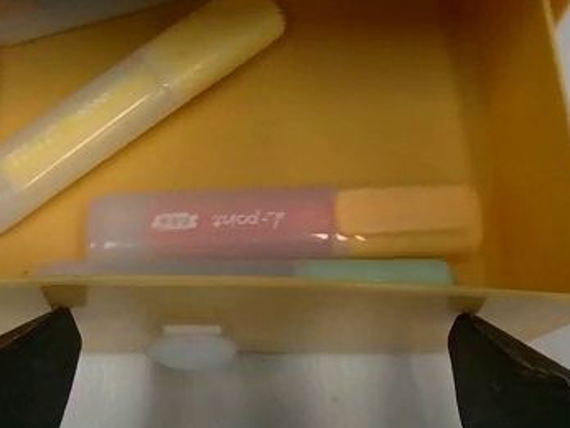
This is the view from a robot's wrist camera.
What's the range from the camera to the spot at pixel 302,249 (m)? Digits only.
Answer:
0.182
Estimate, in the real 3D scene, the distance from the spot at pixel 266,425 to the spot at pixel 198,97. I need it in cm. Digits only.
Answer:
10.7
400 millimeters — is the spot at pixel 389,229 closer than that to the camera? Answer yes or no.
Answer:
yes
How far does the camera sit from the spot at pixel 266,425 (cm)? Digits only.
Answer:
18.4
